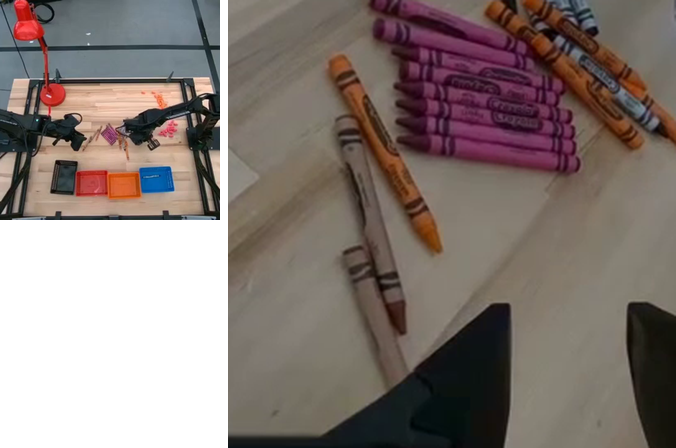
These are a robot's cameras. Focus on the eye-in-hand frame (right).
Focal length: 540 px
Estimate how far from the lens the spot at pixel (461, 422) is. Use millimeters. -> 60 mm
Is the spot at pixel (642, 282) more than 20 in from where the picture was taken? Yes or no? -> no
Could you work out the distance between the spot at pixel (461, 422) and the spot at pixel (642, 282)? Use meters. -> 0.23 m
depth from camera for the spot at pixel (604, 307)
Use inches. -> 10 in
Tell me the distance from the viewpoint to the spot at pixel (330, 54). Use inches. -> 9 in
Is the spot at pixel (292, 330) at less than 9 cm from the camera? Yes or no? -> no
